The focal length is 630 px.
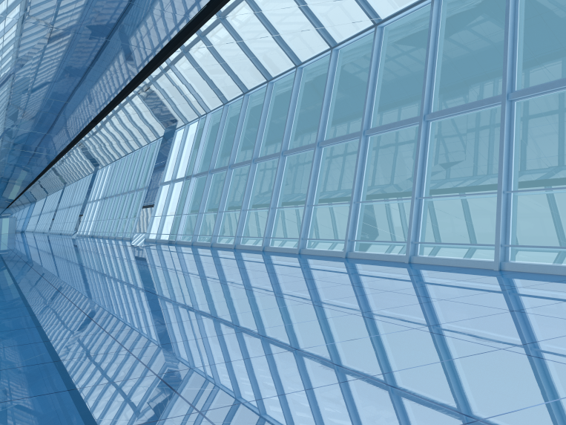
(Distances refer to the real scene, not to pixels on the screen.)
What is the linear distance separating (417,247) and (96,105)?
28.4 ft

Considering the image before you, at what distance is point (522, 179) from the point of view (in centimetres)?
4802

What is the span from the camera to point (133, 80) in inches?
515

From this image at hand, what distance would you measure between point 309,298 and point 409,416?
4150 mm

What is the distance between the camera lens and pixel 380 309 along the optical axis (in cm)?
648

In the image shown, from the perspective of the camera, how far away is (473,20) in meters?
48.0

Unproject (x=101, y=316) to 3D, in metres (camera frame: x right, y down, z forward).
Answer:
(-1.92, 1.03, 7.40)

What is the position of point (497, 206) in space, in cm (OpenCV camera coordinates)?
(286, -8, 885)

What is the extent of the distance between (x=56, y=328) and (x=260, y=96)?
3374 cm

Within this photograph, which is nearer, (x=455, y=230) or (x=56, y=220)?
(x=455, y=230)

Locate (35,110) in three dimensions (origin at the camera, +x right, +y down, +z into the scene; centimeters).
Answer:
(-661, -260, 1691)

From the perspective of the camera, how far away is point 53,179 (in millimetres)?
45064

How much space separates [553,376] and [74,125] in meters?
17.0

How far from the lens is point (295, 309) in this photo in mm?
6872

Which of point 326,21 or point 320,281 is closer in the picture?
point 320,281

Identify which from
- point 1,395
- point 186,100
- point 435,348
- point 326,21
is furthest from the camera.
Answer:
point 186,100

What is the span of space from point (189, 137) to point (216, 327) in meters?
18.5

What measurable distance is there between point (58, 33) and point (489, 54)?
44.0 metres

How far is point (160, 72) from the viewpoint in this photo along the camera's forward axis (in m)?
12.1

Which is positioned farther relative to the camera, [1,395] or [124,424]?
[1,395]

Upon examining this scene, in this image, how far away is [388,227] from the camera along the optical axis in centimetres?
4040

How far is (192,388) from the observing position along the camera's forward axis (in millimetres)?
4223

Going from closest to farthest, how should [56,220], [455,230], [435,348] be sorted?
[435,348] → [455,230] → [56,220]
